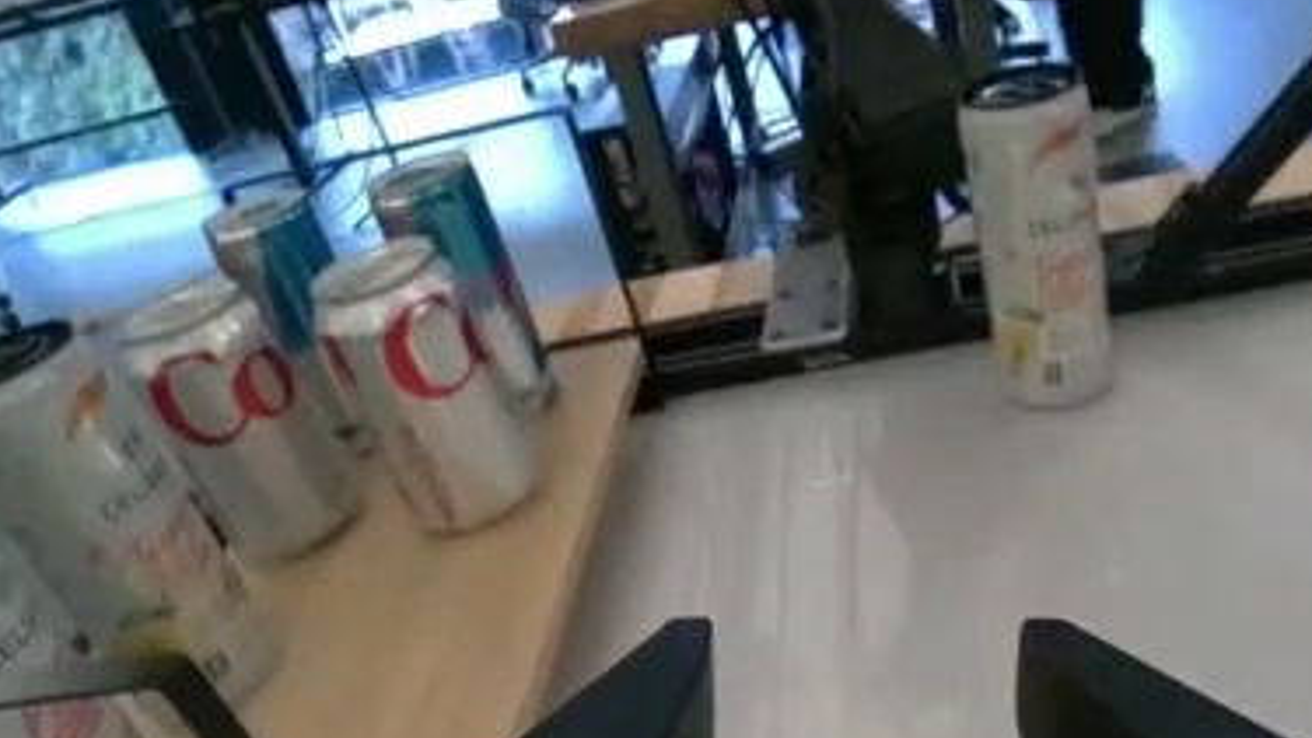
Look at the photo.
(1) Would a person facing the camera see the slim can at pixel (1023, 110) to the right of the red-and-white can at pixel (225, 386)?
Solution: no
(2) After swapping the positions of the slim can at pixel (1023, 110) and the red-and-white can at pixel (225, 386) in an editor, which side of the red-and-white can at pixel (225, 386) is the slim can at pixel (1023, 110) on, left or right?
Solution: left
